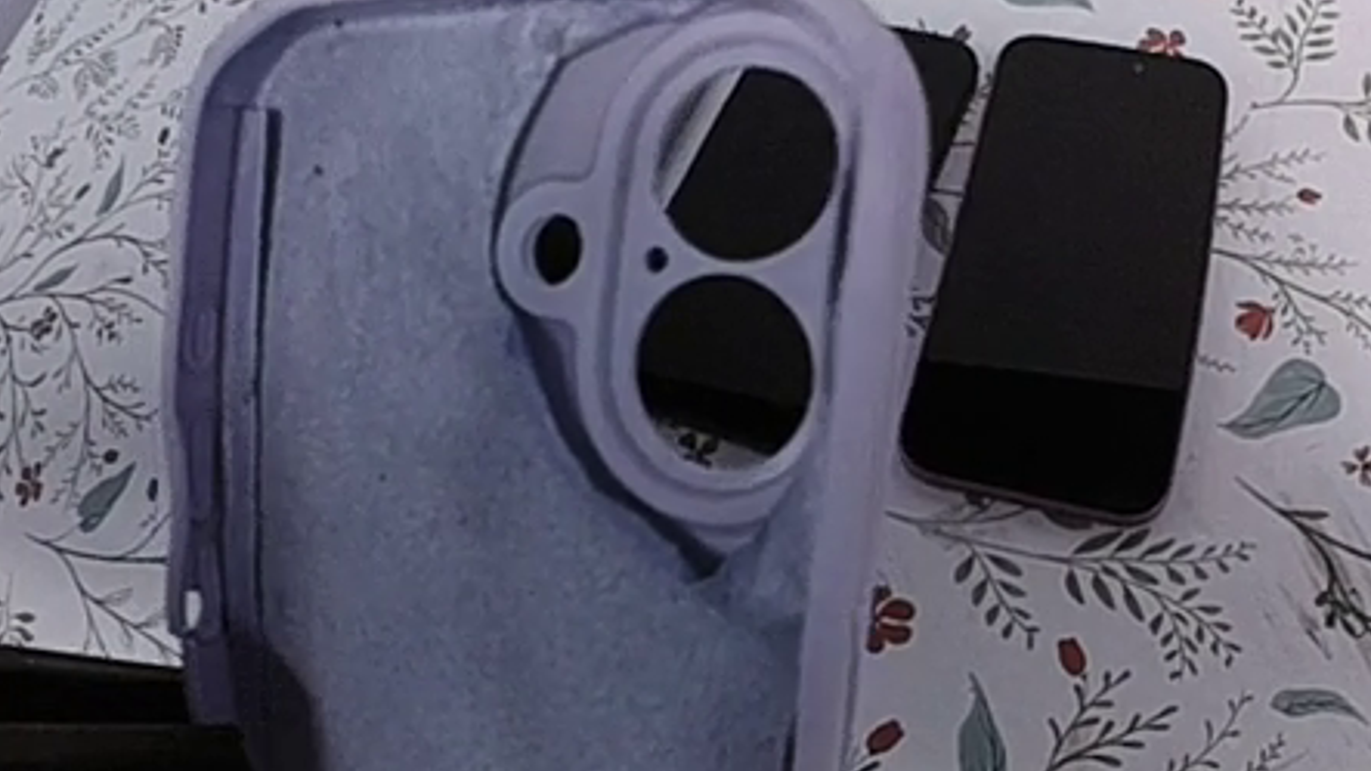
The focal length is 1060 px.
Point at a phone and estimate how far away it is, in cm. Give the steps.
Location: (1047, 394)
Endpoints: (952, 247), (1200, 300)
Size in pixels = sqrt((1200 - 952)**2 + (300 - 247)**2) = 254 px
Real size ~ 6.8 cm
Depth = focal length * real size / size in pixels = 1060 * 6.8 / 254 = 28.4 cm
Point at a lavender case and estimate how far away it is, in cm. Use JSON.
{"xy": [524, 654], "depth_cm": 9.6}
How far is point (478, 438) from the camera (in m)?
0.094
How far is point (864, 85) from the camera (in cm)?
7.4
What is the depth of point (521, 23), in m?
0.085
